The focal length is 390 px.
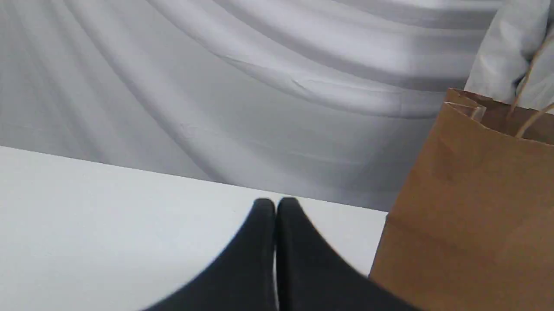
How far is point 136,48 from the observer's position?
3.593 ft

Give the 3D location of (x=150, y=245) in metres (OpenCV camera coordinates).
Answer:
(-0.160, 0.149, 0.514)

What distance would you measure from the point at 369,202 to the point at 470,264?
994 mm

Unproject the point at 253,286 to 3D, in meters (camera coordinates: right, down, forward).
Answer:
(-0.003, 0.027, 0.068)

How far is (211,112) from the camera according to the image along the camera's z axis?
46.62 inches

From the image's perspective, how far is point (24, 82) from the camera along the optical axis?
3.666 ft

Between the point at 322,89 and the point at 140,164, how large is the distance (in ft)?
2.018

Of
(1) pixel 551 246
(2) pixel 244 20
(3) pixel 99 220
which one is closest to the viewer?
(1) pixel 551 246

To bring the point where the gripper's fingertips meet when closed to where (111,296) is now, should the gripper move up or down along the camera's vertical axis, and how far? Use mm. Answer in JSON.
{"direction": "down", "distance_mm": 144}

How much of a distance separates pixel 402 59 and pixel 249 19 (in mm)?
453

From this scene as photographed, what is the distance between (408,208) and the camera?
371mm

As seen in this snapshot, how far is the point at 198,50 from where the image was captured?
3.628 ft

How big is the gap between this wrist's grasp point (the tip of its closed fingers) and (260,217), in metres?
0.023

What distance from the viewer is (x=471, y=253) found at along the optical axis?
34.8 cm

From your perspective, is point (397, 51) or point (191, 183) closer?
point (191, 183)

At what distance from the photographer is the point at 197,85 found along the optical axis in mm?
1148

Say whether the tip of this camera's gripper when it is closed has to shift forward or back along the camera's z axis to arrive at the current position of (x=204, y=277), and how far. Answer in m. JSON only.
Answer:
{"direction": "back", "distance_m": 0.049}

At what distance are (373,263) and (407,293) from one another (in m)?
0.041

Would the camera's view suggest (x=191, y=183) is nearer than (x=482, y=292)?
No

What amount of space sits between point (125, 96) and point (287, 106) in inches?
18.85

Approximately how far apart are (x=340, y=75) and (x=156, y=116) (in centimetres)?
56.4

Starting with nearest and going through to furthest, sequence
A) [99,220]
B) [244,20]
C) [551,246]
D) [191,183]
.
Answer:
1. [551,246]
2. [99,220]
3. [191,183]
4. [244,20]

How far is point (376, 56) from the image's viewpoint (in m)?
1.127

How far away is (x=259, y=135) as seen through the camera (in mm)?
1222

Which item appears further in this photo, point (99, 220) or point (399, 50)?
point (399, 50)

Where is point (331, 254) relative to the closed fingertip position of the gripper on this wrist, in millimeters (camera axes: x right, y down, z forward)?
(11, -3, -38)

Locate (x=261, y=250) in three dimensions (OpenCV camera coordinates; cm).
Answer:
(-0.2, 2.5, 8.3)
